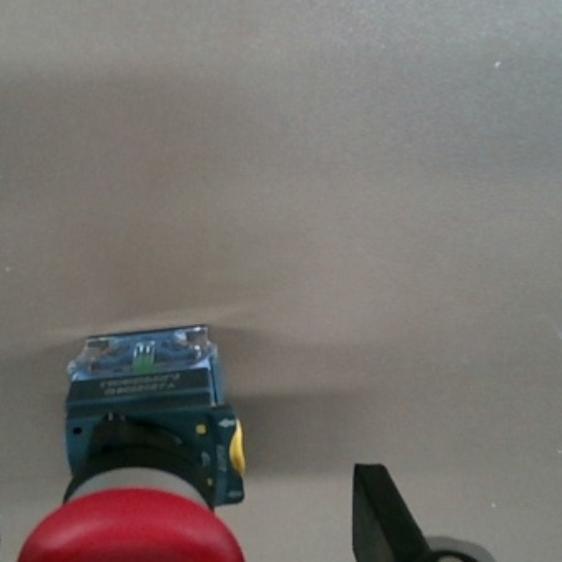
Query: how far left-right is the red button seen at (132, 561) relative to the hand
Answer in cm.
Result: Left by 0.3 centimeters.
